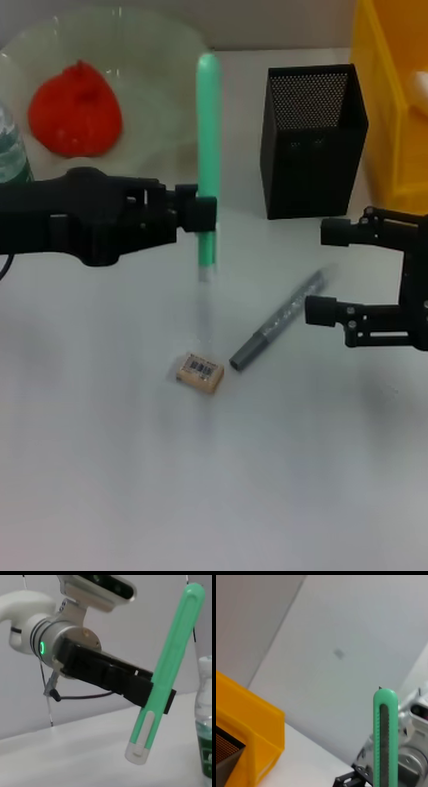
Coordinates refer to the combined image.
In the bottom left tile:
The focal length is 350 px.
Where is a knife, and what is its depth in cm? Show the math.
Location: (166, 684)
Edges: (155, 669), (175, 677)
Size in pixels = √((175 − 155)² + (677 − 669)²) = 22 px
Physical size ≈ 2.1 cm
Distance from the camera = focal length × physical size ÷ size in pixels = 350 × 2.1 ÷ 22 = 33.4 cm
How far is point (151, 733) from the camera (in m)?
0.349
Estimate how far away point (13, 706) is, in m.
0.827
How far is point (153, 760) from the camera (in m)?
0.586
